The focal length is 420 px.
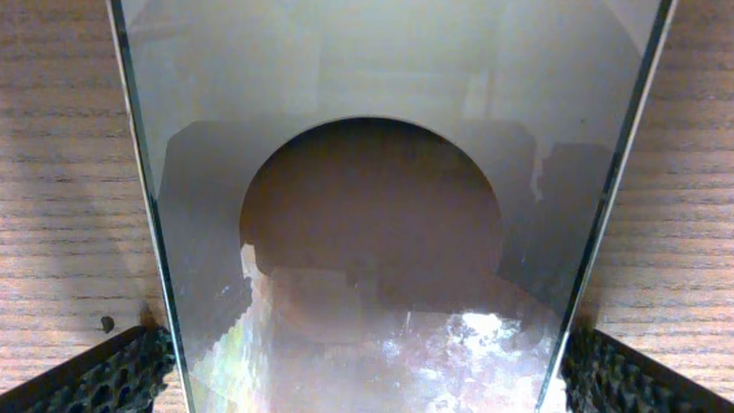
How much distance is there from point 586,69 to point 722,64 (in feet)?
0.08

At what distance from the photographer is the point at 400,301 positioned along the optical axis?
84 millimetres

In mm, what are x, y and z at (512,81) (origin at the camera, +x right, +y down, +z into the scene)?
(23, -20, 66)

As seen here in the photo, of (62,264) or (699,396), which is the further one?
(62,264)

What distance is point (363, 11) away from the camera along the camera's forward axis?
0.06 meters

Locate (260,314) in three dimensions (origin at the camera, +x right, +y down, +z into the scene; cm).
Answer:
(-2.2, 2.2, 8.6)

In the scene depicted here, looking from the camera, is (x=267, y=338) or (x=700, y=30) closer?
(x=700, y=30)

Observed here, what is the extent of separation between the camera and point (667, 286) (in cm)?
8.7

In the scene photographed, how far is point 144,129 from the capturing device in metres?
0.07

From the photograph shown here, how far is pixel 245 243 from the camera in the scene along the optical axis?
0.08 m

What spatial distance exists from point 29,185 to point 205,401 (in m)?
0.06

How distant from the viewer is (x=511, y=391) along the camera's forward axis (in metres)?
0.10

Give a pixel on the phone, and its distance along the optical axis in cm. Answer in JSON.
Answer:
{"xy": [376, 164], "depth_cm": 7.2}

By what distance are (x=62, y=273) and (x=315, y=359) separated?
5.6 centimetres

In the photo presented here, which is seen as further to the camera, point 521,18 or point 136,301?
point 136,301

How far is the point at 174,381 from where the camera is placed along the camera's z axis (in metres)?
0.10

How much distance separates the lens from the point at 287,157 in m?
0.07

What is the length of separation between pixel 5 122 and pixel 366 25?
66 mm
